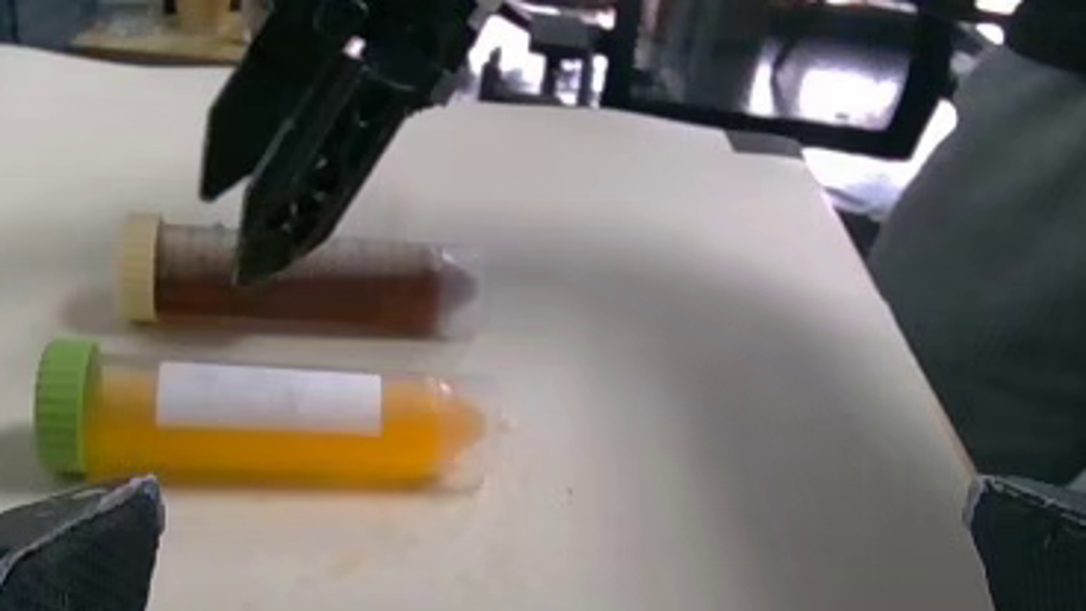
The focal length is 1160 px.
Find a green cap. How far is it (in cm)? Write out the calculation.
Pixel: (72, 361)
Endpoints: (67, 340), (67, 473)
Span in pixels = 473 − 340 = 133 px
Real span ≈ 3.3 cm
Depth = focal length × real span / span in pixels = 1160 × 3.3 / 133 = 28.8 cm
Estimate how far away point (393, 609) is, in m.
0.263
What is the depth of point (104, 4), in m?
1.233
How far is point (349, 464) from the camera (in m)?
0.296
